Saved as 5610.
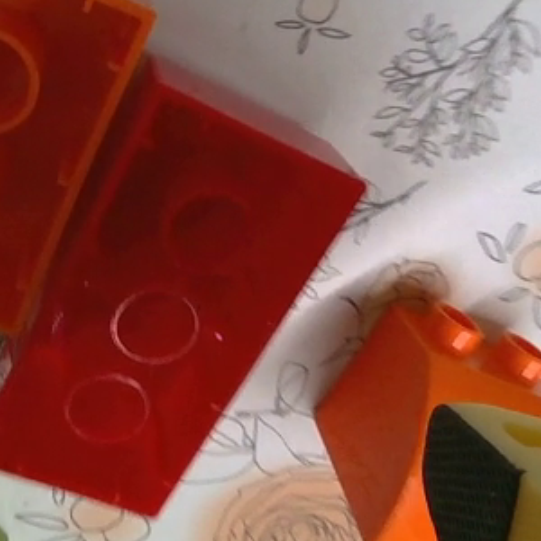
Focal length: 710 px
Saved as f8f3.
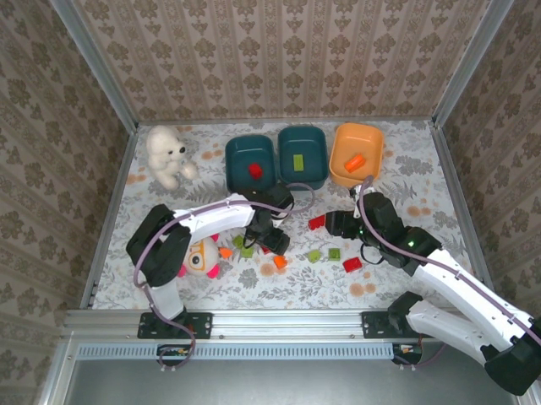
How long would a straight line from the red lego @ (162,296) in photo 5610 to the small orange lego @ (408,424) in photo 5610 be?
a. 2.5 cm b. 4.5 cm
b
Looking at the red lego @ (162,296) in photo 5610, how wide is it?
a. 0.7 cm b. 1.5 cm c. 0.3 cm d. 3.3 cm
d
